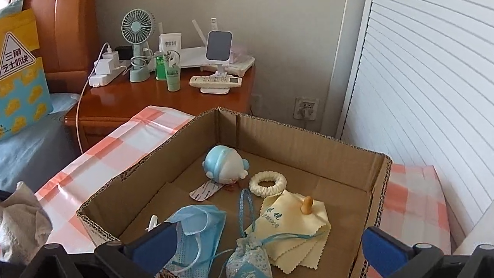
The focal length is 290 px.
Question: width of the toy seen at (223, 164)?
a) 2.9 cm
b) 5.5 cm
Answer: b

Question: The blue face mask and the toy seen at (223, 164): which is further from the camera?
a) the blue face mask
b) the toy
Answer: b

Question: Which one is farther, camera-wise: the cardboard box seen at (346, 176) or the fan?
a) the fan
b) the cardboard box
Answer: a

